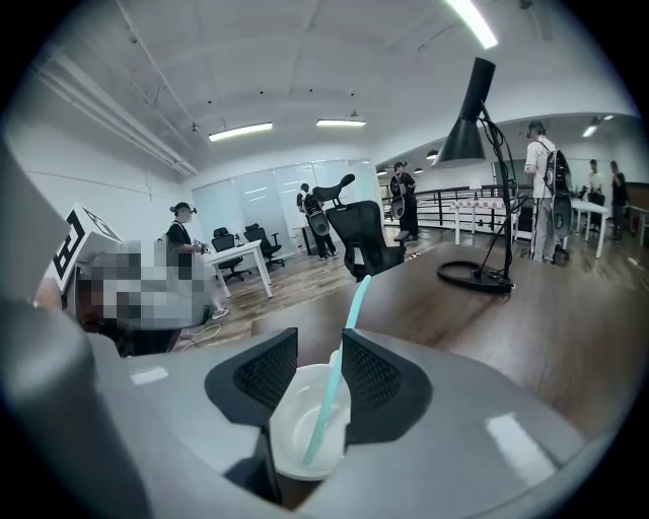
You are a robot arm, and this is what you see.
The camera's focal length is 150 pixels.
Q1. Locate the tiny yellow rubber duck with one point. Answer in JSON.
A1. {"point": null}

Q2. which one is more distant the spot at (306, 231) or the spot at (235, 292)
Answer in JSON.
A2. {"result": "spot at (306, 231)"}

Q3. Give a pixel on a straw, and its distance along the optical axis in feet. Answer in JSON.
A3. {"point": [334, 374], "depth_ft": 0.4}

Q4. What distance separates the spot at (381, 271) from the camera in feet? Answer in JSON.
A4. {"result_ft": 4.0}

